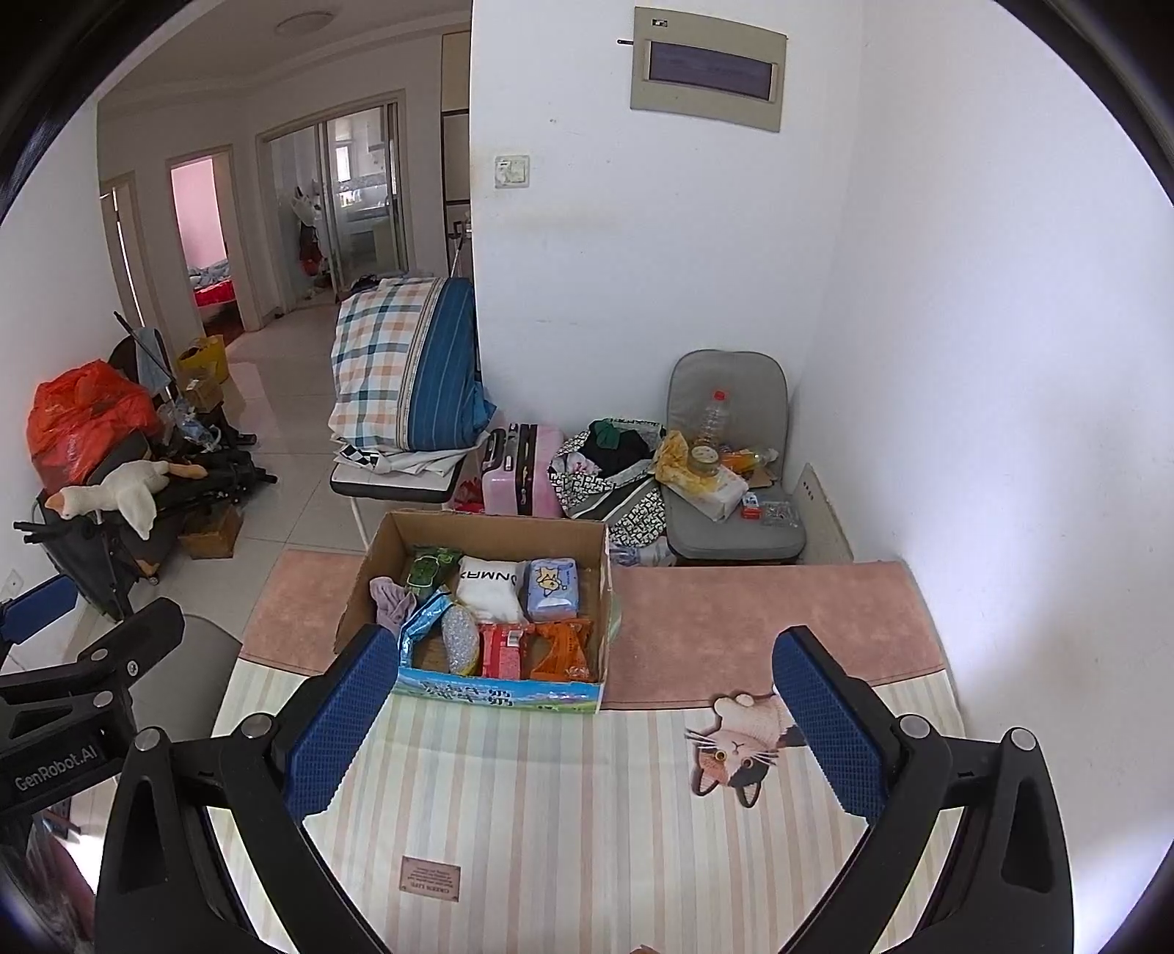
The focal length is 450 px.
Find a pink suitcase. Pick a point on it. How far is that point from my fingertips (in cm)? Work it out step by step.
Where the fingertips would meet: pixel (588, 623), depth ≈ 12.9 cm
Pink suitcase: pixel (515, 485), depth ≈ 123.0 cm
Ahead = object depth - fingertip depth = 123.0 - 12.9 = 110.1 cm
Right of the fingertips ≈ -18.9 cm
Down from the fingertips ≈ -7.3 cm
Straight-line distance = √(ahead² + right² + down²) = √(110.1² + (-18.9)² + (-7.3)²) = 111.9 cm
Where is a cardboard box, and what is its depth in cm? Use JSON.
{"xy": [491, 538], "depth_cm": 68.2}
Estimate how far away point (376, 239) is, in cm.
338.7
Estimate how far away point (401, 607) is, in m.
0.584
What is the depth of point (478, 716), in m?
0.542
